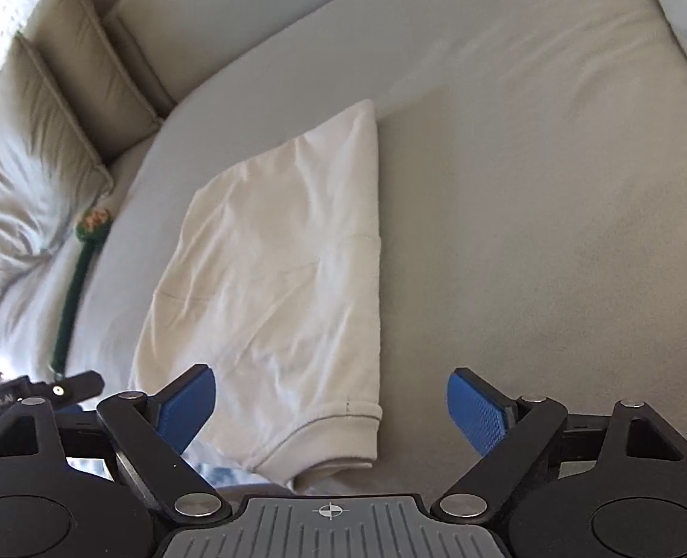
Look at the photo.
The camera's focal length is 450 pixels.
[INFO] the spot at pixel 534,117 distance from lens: 0.229 metres.
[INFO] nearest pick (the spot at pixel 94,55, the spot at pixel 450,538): The spot at pixel 450,538.
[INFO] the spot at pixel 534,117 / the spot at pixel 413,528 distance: 0.238 metres.
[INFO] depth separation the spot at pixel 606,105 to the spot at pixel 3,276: 0.903 metres.
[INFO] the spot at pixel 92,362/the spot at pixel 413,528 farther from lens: The spot at pixel 92,362.
